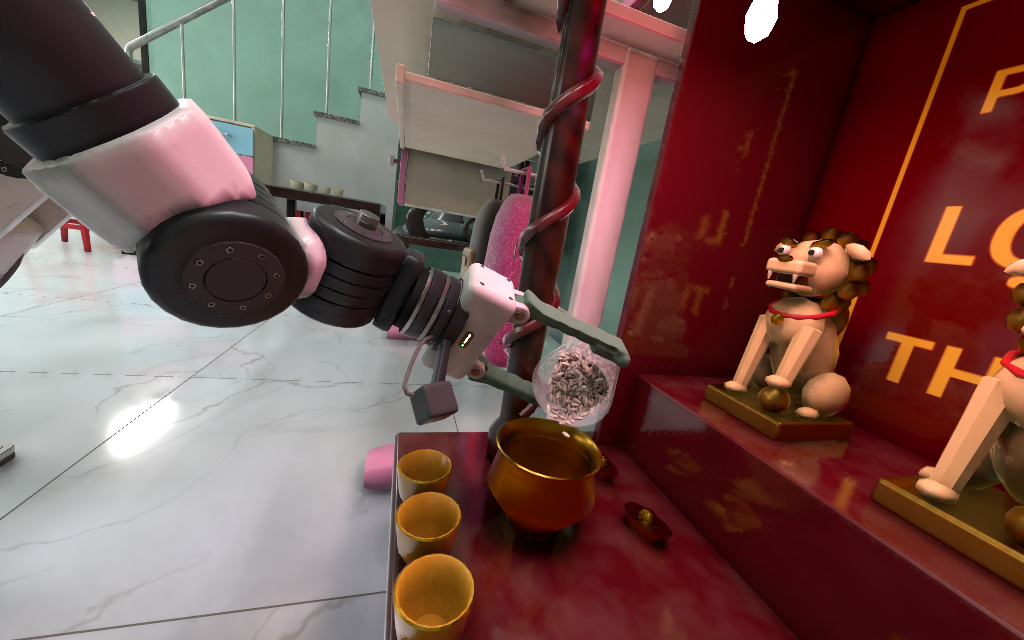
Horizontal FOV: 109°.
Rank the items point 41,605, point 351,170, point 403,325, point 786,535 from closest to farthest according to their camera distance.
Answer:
point 403,325 < point 786,535 < point 41,605 < point 351,170

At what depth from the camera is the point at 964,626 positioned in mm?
227

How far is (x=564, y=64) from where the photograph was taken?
1.258ft

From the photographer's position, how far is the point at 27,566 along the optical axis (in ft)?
1.341

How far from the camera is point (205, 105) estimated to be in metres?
2.762

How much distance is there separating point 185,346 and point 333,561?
90.3 cm

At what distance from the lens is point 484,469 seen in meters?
0.472

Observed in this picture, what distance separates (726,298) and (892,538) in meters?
0.356

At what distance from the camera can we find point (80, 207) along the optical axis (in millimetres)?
167

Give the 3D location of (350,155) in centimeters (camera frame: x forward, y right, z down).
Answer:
(243.0, -107.4, -109.4)

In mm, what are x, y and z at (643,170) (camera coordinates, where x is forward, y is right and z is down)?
(1172, 422, -479)

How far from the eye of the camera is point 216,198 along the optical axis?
0.613ft

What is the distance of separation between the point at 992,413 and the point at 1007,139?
32.5 centimetres

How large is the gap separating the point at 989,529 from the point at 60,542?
0.910 m

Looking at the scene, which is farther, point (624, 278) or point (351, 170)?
point (351, 170)

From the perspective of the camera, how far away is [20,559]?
1.360 ft

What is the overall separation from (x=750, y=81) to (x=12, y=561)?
1056 mm

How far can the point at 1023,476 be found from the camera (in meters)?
0.272

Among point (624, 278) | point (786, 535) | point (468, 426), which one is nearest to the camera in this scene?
point (786, 535)

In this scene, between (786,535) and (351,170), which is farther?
(351,170)

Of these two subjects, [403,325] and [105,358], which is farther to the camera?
[105,358]

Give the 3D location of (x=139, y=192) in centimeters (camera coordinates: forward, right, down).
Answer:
(16.6, -17.0, -5.8)

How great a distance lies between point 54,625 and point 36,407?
54.1 centimetres
